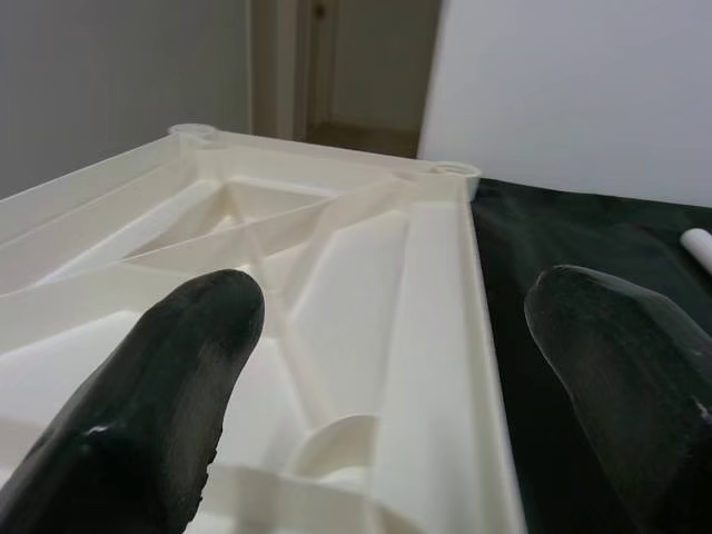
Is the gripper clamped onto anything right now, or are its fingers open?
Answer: Fingers open, nothing clamped
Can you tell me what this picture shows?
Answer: Two dark gripper fingers are spread apart in front of a cream plastic piece with raised ribs, which sits on a dark surface with a pale wall and a doorway behind.
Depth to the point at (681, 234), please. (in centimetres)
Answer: Approximately 50.0 cm
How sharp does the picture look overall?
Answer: Somewhat soft and slightly blurry
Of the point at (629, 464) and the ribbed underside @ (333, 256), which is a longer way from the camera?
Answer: The ribbed underside @ (333, 256)
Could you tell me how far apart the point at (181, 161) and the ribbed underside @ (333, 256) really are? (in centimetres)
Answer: Approximately 23.0 cm
